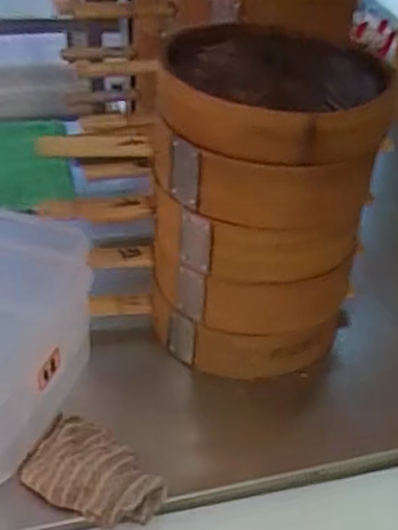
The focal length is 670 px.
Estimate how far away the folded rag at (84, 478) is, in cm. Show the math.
Opposite edges: (42, 437), (148, 520)
Real span ~ 10.7 cm
Span in the image = sqrt((148 - 42)**2 + (520 - 437)**2) = 135 px
Distance from the camera = focal length * real span / span in the image = 670 * 10.7 / 135 = 53.1 cm
